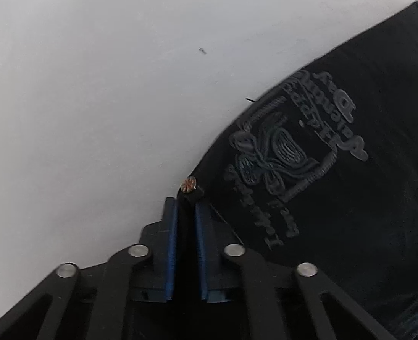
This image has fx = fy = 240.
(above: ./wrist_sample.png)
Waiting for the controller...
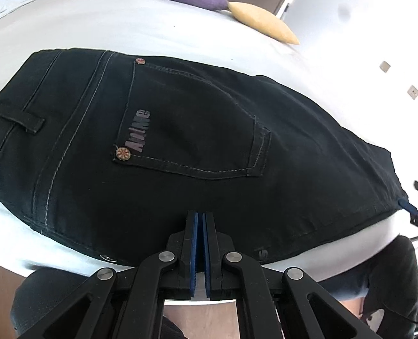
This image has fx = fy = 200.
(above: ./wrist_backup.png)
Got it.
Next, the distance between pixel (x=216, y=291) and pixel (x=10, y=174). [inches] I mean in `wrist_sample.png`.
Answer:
~6.9 inches
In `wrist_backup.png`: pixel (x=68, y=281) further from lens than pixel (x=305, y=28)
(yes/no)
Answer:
No
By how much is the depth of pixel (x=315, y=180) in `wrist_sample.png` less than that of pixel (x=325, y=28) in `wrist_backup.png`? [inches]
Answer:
47.5 inches
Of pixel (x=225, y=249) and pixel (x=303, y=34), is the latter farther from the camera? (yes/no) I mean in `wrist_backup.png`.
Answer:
Yes
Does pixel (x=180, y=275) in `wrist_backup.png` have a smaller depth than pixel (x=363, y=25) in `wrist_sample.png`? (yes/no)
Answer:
Yes
